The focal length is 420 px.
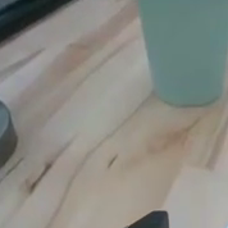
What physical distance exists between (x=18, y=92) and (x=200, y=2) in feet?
0.56

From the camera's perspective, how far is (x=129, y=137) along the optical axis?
30.1cm

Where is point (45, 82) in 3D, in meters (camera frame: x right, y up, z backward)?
(-0.054, 0.025, -0.380)

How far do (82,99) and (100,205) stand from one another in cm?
12.3

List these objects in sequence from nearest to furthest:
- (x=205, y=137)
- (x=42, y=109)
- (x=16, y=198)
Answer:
(x=16, y=198), (x=205, y=137), (x=42, y=109)

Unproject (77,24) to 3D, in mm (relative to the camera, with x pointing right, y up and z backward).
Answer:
(-35, 95, -485)

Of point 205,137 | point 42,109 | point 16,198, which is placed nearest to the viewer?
point 16,198

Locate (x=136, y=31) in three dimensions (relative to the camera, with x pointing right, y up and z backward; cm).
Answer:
(2.6, 8.8, -46.3)

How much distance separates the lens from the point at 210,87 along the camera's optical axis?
1.044 ft

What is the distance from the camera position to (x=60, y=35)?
46.3cm

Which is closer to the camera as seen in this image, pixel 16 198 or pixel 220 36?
pixel 16 198

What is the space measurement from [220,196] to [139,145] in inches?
2.93

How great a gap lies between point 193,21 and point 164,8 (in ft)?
0.07

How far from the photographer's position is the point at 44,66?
40.8 centimetres

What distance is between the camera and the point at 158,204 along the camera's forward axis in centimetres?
24.1

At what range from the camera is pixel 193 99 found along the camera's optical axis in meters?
0.32

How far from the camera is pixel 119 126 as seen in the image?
315 mm

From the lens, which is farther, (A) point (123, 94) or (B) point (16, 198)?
(A) point (123, 94)

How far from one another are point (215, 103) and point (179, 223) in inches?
5.14

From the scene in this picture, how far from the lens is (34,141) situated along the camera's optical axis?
0.31 m

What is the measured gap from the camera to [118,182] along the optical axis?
0.861 feet

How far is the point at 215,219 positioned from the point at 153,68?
0.468ft

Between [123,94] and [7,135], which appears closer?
[7,135]
